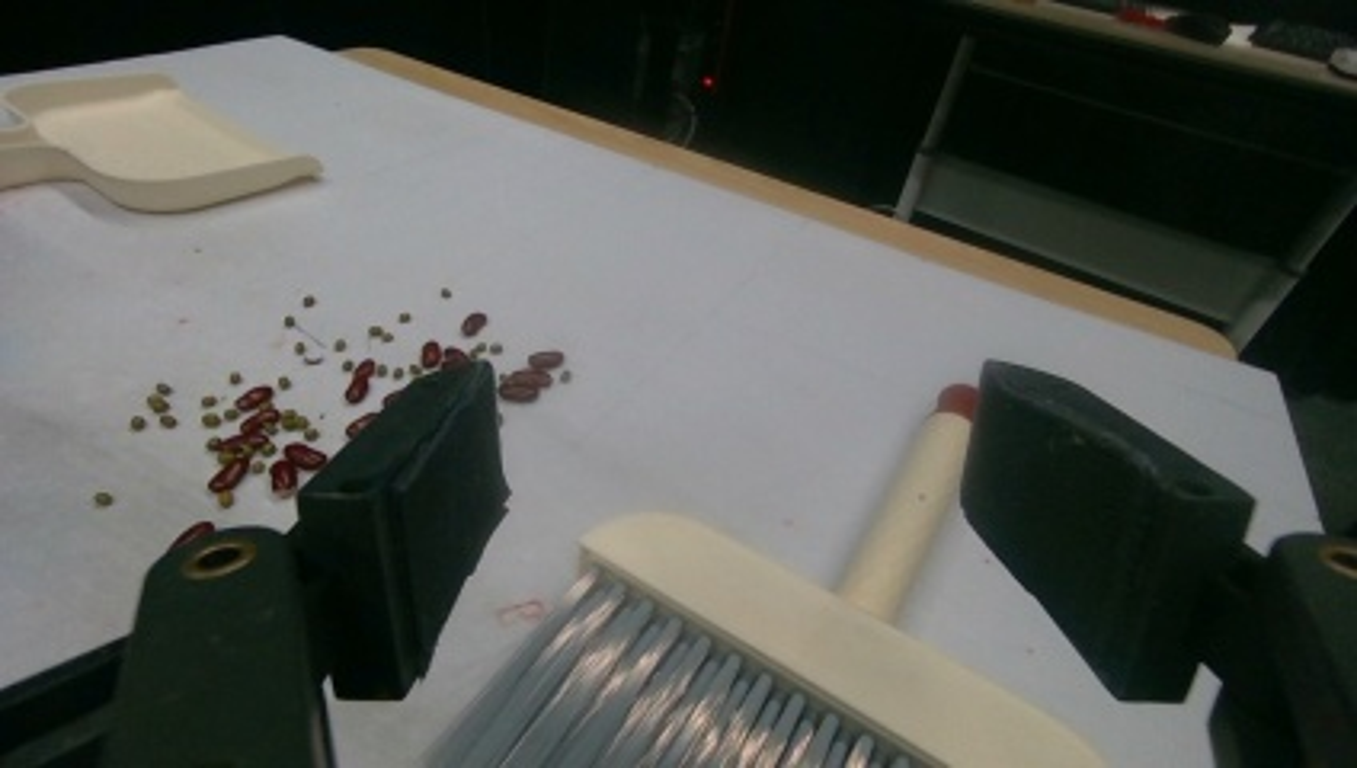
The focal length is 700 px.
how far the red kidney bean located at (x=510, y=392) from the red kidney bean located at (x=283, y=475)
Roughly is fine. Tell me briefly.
Roughly 9 centimeters.
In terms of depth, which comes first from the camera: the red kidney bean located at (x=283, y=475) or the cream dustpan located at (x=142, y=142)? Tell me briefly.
The red kidney bean is closer to the camera.
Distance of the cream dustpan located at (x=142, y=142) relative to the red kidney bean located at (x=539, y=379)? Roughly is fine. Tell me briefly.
Close to 33 centimeters.
